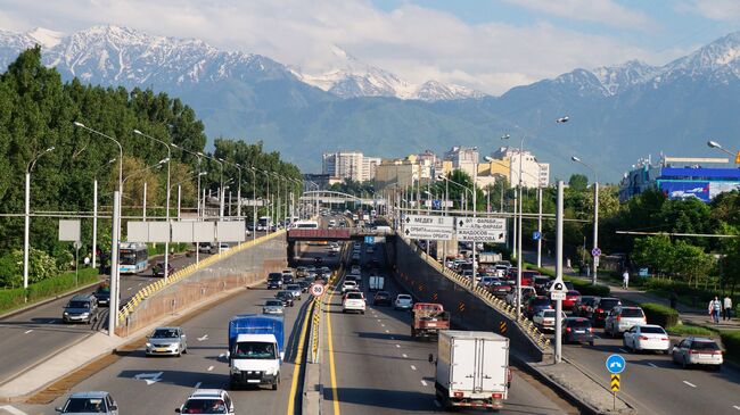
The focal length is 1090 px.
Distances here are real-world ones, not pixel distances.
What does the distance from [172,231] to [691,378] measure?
38904 mm

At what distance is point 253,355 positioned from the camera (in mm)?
37781

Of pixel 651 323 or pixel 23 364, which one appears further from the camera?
pixel 651 323

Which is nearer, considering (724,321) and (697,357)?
(697,357)

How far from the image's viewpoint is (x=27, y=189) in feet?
244

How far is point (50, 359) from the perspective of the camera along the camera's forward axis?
1772 inches

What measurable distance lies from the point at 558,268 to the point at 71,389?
20.6 metres

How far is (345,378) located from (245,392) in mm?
5753

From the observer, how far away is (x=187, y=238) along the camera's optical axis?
72.1m

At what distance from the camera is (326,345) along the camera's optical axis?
183ft

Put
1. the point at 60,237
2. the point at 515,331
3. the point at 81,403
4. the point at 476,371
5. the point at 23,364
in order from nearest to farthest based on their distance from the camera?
the point at 81,403
the point at 476,371
the point at 23,364
the point at 515,331
the point at 60,237

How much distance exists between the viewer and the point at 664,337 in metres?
52.8

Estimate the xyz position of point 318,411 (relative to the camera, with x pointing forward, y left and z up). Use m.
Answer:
(30.84, 1.47, -5.77)

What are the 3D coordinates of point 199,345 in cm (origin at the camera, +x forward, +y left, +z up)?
(5556, 868, -702)

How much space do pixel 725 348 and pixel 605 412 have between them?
22.8 meters

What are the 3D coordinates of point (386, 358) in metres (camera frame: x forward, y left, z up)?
(50.12, -0.76, -6.96)

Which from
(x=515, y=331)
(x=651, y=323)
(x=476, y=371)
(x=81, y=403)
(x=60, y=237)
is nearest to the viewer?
(x=81, y=403)

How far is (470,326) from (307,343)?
1721 centimetres

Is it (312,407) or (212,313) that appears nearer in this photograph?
(312,407)

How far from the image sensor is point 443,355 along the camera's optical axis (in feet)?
112

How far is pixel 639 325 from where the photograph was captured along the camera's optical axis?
174 feet

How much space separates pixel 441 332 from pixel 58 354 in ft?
63.1

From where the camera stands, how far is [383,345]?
57.3 m
